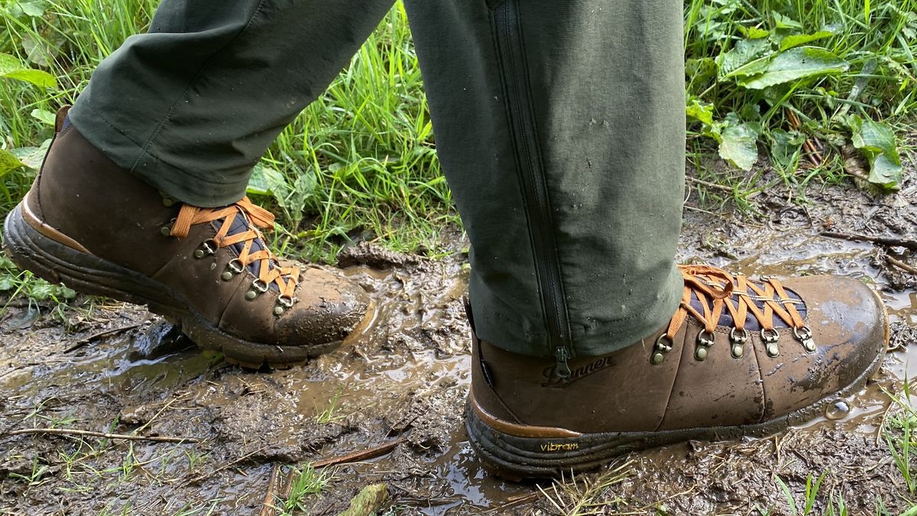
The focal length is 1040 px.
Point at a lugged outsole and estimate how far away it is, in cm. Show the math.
Pixel: (611, 446)
Edge pixels: (483, 457), (879, 365)
Size in the image = sqrt((879 - 483)**2 + (457 - 365)**2) = 407 px
True size ~ 28.0 cm
Distance from the camera = focal length * true size / size in the image = 1040 * 28.0 / 407 = 71.5 cm
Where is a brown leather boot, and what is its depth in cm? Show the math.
Pixel: (682, 377)
Edge pixels: (469, 435), (884, 318)
Size in the image = sqrt((884 - 469)**2 + (435 - 318)**2) = 431 px
True size ~ 29.6 cm
Distance from the camera = focal length * true size / size in the image = 1040 * 29.6 / 431 = 71.4 cm
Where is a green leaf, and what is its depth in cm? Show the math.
Pixel: (789, 67)
Edge pixels: (733, 74), (847, 62)
Size in the image = sqrt((847 - 733)**2 + (74 - 62)**2) = 115 px
True size ~ 11.7 cm
Distance from the camera = focal length * true size / size in the image = 1040 * 11.7 / 115 = 105.8 cm
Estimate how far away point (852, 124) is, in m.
1.046
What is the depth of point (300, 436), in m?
0.794
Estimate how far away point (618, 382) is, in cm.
69.3
